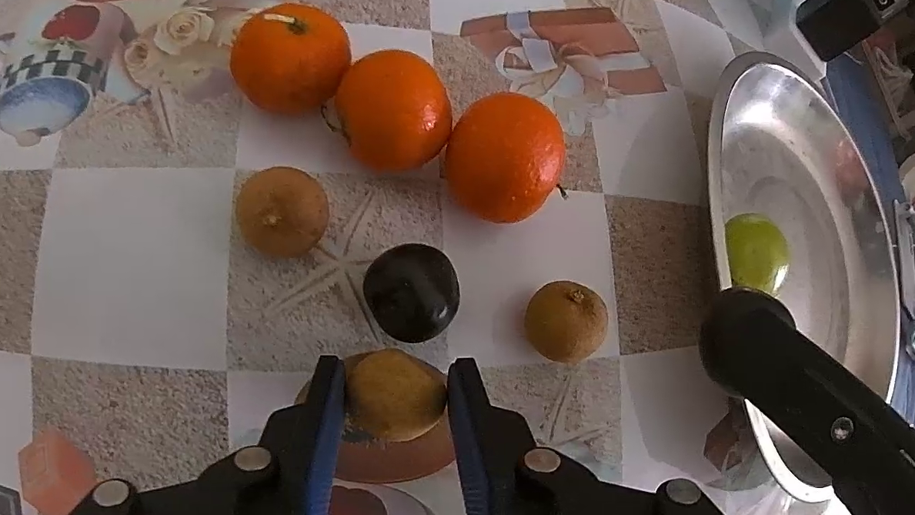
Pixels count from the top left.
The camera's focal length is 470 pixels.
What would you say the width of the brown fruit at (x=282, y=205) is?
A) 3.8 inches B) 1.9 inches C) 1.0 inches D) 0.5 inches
C
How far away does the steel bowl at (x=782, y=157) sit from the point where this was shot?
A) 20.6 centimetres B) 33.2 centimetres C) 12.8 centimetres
A
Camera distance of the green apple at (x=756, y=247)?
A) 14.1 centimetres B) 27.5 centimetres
A
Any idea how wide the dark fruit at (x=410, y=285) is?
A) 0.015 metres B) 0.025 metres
B
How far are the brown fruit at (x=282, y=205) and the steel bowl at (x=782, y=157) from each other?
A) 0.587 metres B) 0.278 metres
B
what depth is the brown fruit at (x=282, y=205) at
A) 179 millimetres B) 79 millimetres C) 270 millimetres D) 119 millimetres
D
